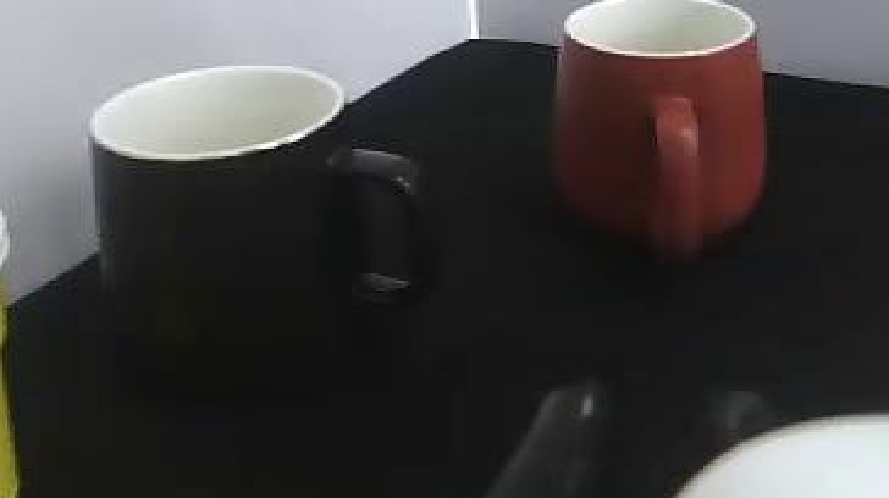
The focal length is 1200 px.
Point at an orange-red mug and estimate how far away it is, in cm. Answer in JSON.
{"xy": [660, 96], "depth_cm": 45.9}
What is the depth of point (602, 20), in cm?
51.5
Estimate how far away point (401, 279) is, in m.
0.426
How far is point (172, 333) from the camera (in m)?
0.393
